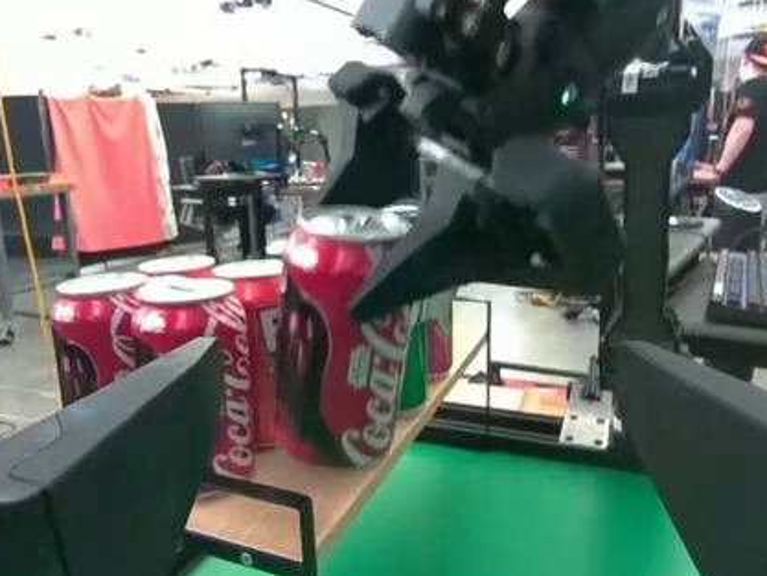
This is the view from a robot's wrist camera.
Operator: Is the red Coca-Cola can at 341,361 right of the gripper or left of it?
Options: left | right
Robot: left
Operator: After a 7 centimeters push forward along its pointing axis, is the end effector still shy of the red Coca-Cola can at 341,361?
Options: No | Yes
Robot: Yes
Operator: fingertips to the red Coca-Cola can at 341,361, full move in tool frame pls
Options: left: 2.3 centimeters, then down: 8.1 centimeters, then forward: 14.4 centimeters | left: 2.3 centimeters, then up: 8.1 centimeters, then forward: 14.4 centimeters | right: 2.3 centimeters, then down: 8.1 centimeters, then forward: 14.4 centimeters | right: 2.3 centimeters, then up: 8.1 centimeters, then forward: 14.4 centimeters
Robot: left: 2.3 centimeters, then down: 8.1 centimeters, then forward: 14.4 centimeters
